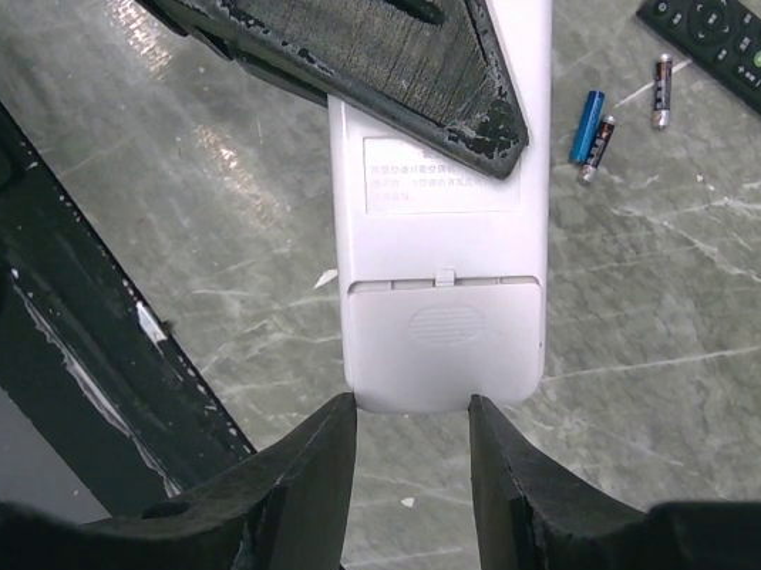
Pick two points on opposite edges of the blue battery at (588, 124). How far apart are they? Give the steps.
True size ≈ 4.5 cm
Edges: (577, 163), (598, 91)
Apparent size = √((598 − 577)² + (163 − 91)²) = 75 px
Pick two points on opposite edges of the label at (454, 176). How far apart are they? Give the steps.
True size ≈ 3.7 cm
Edges: (366, 176), (519, 176)
Apparent size = 519 − 366 = 153 px
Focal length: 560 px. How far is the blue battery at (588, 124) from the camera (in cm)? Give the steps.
Depth = focal length × true size / apparent size = 560 × 4.5 / 75 = 33.6 cm
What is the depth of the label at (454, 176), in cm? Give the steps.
Depth = focal length × true size / apparent size = 560 × 3.7 / 153 = 13.5 cm
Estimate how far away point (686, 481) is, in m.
0.424
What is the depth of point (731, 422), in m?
0.413
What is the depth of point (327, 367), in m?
0.392
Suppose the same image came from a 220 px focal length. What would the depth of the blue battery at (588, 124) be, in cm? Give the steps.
Depth = focal length × true size / apparent size = 220 × 4.5 / 75 = 13.2 cm
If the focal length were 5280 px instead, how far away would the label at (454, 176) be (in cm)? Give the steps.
Depth = focal length × true size / apparent size = 5280 × 3.7 / 153 = 127.7 cm
